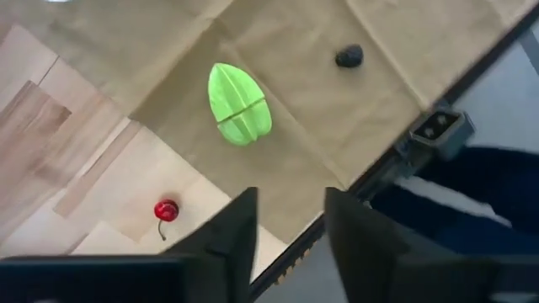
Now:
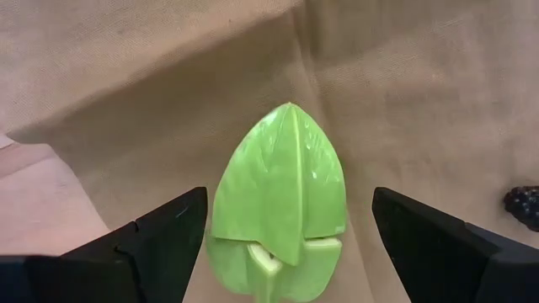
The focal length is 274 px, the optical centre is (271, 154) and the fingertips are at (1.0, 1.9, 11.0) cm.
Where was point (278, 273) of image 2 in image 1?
[245, 117]
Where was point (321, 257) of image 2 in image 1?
[259, 107]
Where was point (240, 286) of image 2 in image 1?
[240, 137]
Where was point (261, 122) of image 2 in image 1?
[211, 74]
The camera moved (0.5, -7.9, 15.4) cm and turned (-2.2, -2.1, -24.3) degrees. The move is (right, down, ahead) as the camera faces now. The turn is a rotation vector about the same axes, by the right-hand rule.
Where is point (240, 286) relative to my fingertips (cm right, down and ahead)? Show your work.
In image 1: (240, 137)
Lens distortion: small
With the camera's turn undone = (240, 137) rotated by (2.2, 2.1, 24.3) degrees = (262, 118)
Shift in y = 118 − 286 = -168 px
Pixels from centre = 118 − 154 = -36 px
Depth = (focal length × move down − pixels from centre × move ahead) / shift = (274 × (-7.9) − (-36) × 15.4) / (-168) = (-2164.6 − (-554.4)) / (-168) = -1610.2 / (-168) = 9.6 cm
Right of the camera = (x − centre x) × depth / focal length = (240 − 271) × 9.6 / 274 = -1.1 cm
Down from the camera = (y − centre y) × depth / focal length = (286 − 154) × 9.6 / 274 = 4.6 cm
Offset = (right, down, depth) − fingertips = (-1.1, 4.6, 9.6) − (1.0, 1.9, 11.0) = (-2.1, 2.7, -1.4) cm
Is that point where the fingertips would close? no
